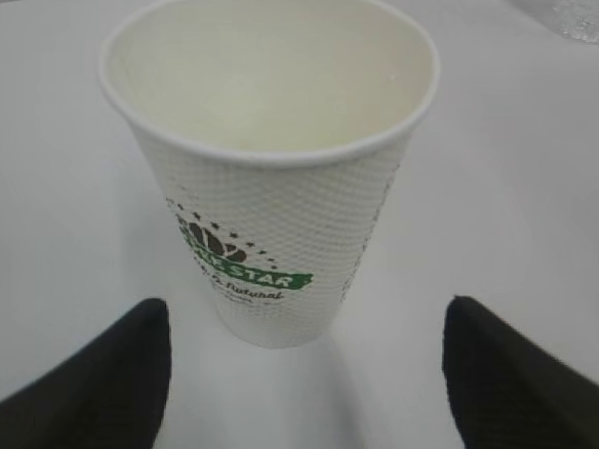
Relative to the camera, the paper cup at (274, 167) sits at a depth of 4.3 in.
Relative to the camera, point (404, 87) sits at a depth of 5.8 in.
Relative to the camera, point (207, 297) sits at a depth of 8.8 in.
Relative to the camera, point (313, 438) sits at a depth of 7.3 in.
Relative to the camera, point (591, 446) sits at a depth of 2.6 in.
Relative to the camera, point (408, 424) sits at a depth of 7.5 in.
